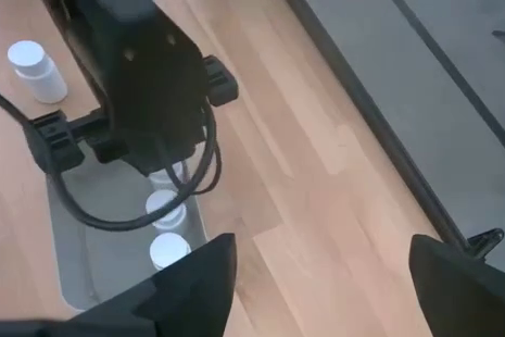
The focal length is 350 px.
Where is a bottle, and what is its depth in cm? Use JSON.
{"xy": [37, 71], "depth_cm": 40.7}
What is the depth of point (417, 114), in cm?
171.7
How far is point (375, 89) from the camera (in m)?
1.713
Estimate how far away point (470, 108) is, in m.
1.815
